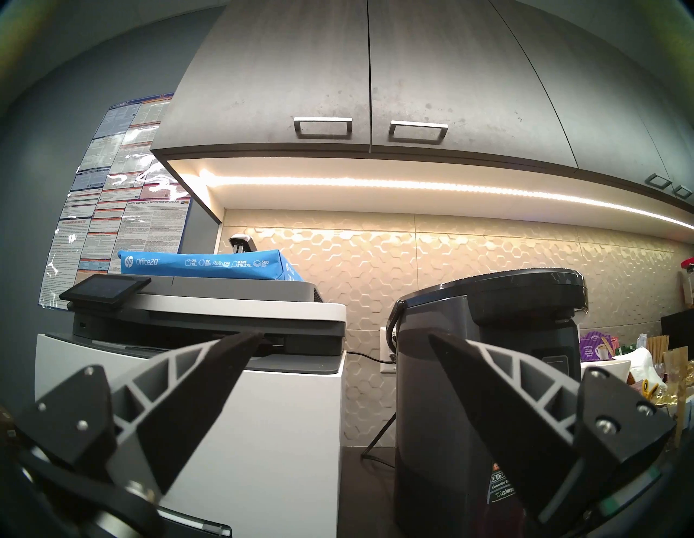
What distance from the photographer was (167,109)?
50.9 cm

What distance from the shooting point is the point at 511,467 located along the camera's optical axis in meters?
0.06

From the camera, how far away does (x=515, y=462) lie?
0.06 metres

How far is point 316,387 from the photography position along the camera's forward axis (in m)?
0.25

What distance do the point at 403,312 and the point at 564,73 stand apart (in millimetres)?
862

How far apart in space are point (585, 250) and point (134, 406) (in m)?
1.17

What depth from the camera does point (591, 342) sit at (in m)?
0.65

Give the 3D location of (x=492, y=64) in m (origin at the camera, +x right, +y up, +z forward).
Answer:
(0.369, 0.514, 0.558)

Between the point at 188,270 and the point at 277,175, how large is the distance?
0.995 ft

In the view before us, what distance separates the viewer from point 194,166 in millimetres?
587

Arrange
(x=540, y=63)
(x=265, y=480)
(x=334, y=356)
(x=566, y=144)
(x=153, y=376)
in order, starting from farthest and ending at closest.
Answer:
(x=540, y=63) > (x=566, y=144) > (x=334, y=356) > (x=265, y=480) > (x=153, y=376)

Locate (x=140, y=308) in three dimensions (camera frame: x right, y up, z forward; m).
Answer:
(-0.328, -0.063, 0.380)

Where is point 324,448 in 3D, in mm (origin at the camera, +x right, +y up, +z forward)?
(-20, -166, 229)

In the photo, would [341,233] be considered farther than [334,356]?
Yes

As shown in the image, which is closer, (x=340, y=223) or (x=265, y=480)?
(x=265, y=480)

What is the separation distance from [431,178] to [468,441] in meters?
0.54

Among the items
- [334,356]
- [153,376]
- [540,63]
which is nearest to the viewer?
[153,376]

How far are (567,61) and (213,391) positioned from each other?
1.13m

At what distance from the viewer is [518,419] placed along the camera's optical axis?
0.205 ft

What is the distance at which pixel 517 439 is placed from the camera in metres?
0.06

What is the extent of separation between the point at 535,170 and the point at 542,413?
2.076 feet

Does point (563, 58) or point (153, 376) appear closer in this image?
point (153, 376)

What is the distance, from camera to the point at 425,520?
0.25 m
